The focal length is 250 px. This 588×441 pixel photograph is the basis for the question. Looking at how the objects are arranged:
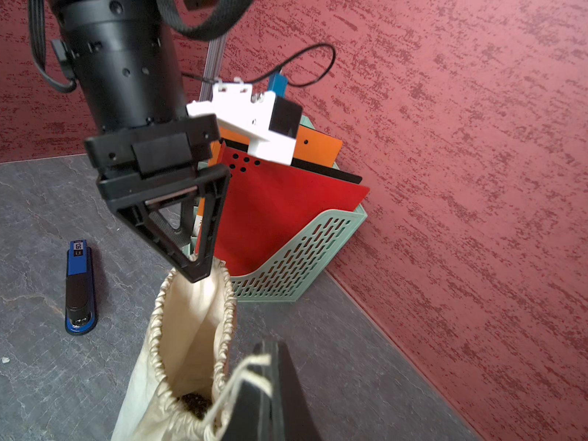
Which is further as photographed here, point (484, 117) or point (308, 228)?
point (484, 117)

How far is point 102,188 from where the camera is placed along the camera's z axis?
0.371 feet

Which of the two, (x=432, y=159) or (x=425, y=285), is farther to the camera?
(x=425, y=285)

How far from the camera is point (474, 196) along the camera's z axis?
1.577 feet

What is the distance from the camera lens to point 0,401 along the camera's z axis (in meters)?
0.28

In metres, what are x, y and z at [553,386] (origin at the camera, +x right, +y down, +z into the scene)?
(0.461, 0.279, 0.506)

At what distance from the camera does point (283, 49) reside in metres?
0.61

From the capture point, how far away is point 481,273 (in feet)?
1.68

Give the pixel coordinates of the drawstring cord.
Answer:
[239, 377]

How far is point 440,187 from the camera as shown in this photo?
0.51 meters

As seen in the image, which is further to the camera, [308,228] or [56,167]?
[56,167]

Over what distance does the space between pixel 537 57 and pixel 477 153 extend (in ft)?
0.44

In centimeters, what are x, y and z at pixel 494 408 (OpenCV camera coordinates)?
(41.3, 36.8, 57.5)

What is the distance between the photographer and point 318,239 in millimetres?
433

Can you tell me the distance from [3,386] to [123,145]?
41.6cm

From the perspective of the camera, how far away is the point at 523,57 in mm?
395

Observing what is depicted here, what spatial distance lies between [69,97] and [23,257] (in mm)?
368

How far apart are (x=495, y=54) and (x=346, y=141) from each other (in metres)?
0.27
